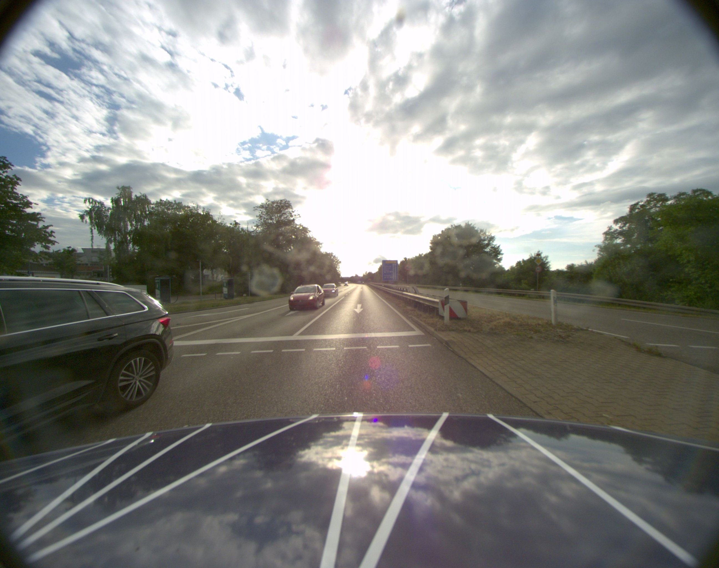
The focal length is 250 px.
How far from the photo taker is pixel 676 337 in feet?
24.5

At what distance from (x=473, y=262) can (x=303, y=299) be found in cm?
3782

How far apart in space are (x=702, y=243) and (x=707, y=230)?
1019mm

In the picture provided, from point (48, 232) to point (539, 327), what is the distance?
32269 mm

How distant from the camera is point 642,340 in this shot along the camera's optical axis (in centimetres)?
699

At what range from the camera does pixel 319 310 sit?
1491 cm

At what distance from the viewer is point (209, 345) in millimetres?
7094

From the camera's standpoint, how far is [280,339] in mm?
7546

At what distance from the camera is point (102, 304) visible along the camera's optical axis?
317cm

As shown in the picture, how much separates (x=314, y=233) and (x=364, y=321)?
1930 inches

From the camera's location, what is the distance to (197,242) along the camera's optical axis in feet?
130

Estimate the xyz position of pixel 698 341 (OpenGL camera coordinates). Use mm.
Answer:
(9336, -1519, -6992)

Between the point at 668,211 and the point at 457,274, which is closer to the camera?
the point at 668,211

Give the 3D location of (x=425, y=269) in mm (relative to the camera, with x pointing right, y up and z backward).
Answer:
(16016, 4310, -63129)

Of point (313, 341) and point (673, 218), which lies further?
point (673, 218)

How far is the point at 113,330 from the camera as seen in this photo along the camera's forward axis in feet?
10.2

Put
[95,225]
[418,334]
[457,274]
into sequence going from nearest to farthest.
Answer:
[418,334] → [95,225] → [457,274]

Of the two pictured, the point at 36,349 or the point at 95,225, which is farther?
the point at 95,225

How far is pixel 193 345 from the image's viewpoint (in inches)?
275

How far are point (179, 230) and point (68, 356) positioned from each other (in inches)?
1770

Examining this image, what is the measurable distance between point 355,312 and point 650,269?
66.0 feet

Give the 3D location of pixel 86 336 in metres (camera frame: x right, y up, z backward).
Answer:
(-3.02, -0.55, -2.78)

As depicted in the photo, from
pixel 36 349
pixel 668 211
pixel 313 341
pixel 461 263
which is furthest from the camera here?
pixel 461 263
